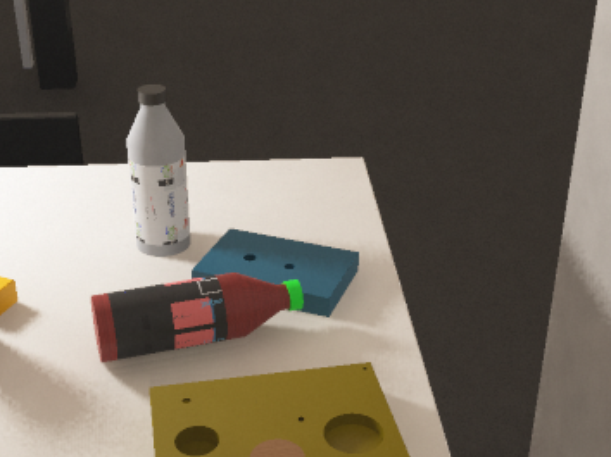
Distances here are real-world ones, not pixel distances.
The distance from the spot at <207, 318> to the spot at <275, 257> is 15.8 cm.
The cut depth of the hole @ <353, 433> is 1.2 cm.
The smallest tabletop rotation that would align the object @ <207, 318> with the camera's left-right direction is 18 degrees.
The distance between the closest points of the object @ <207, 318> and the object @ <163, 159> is 13.5 cm.
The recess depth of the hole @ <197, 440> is 1.6 cm.
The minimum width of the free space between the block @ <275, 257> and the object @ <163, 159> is 4.3 cm.
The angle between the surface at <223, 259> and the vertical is 90 degrees.
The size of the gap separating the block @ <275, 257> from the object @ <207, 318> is 0.7 cm.
